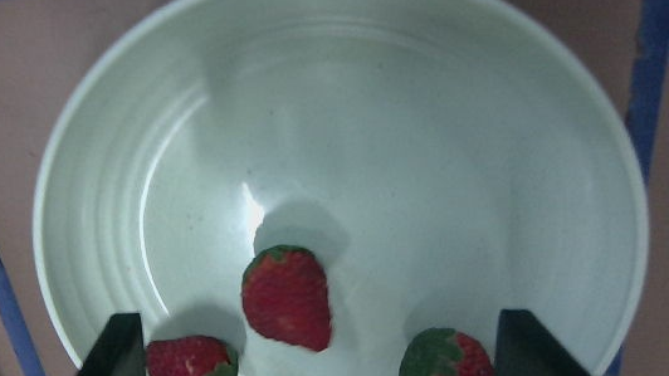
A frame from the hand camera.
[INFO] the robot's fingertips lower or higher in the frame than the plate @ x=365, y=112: Lower.
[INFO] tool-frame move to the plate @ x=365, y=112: Right: 2 cm / up: 5 cm / forward: 4 cm.
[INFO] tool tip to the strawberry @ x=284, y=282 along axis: 4 cm.
